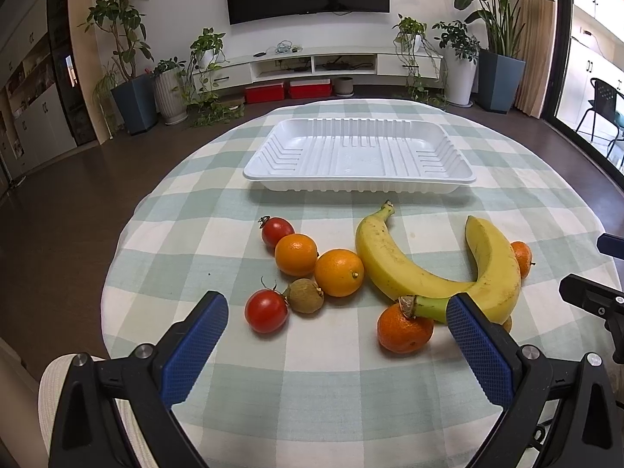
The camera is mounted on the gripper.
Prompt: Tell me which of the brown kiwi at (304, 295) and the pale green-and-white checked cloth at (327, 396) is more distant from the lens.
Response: The brown kiwi.

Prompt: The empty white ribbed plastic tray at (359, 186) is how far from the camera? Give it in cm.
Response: ~32.1 cm.

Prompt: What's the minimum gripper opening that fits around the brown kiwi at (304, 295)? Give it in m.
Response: ~0.030 m.

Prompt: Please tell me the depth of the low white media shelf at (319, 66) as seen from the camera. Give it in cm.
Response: ~212.2 cm.

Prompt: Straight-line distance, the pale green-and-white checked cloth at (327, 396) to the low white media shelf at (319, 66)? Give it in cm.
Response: ~247.9 cm.

